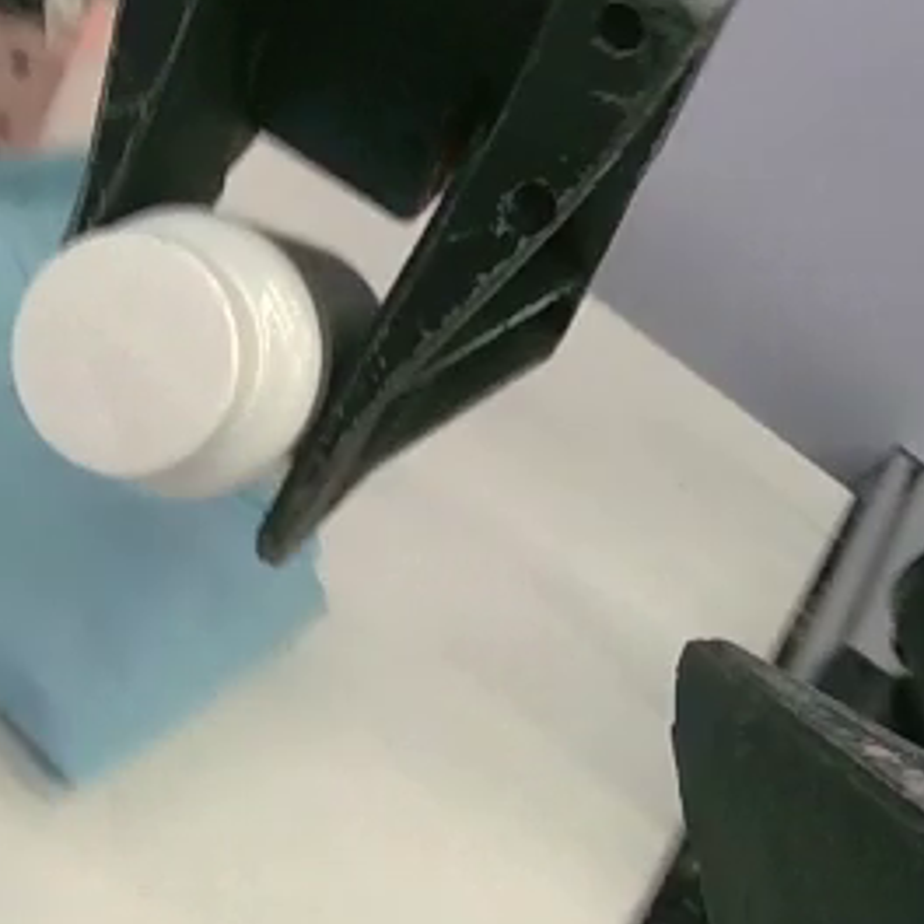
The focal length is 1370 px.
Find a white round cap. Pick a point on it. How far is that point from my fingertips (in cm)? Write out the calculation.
Where the fingertips would meet: at (272, 671), depth: about 14.9 cm
White round cap: at (169, 355), depth: about 20.8 cm
Forward = object depth - fingertip depth = 20.8 - 14.9 = 5.9 cm
Right of the fingertips: about -1.7 cm
Down from the fingertips: about -4.0 cm
Distance = sqrt(forward^2 + right^2 + down^2) = sqrt(5.9^2 + (-1.7)^2 + (-4.0)^2) = 7.3 cm
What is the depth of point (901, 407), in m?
0.773
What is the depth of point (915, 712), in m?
0.481
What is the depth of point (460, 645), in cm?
53.1
